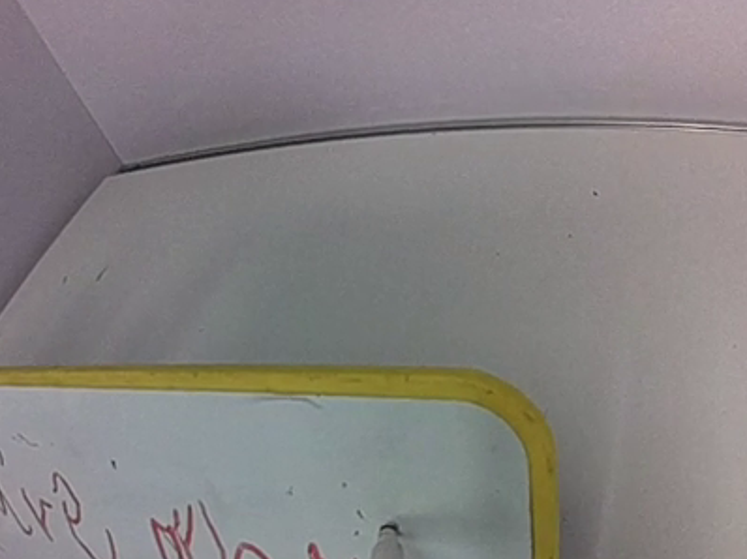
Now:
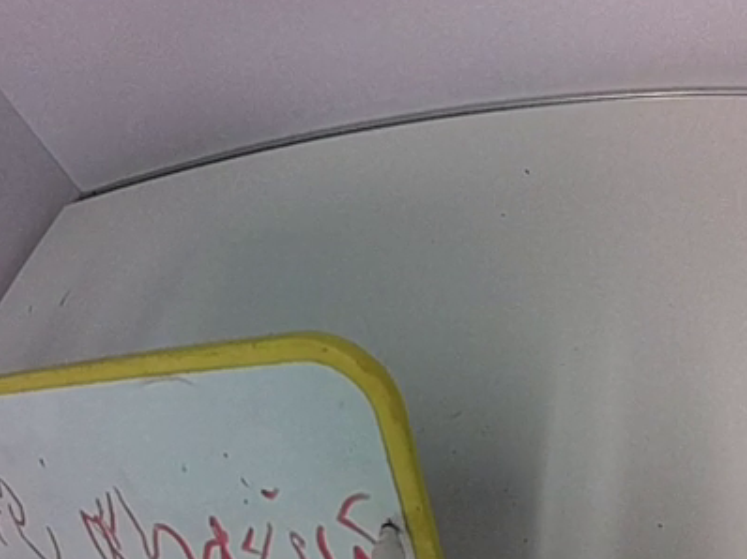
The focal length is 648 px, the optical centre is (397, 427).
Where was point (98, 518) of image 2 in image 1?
[171, 529]
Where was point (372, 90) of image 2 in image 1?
[434, 93]
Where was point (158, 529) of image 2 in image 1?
[243, 549]
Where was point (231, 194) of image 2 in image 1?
[282, 184]
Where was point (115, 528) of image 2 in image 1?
[190, 540]
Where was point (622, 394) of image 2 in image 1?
[680, 432]
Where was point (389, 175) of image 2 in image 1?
[449, 182]
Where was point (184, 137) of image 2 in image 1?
[235, 121]
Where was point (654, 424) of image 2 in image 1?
[710, 465]
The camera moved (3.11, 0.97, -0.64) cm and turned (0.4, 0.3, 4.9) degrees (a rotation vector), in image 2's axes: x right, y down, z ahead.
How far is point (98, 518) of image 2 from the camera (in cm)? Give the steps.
Match in image 1: (171, 529)
Lens distortion: too large to triangulate
Depth: about 20.4 cm
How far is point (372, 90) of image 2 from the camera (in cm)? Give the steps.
Match in image 1: (434, 93)
Lens distortion: too large to triangulate
Depth: about 59.8 cm
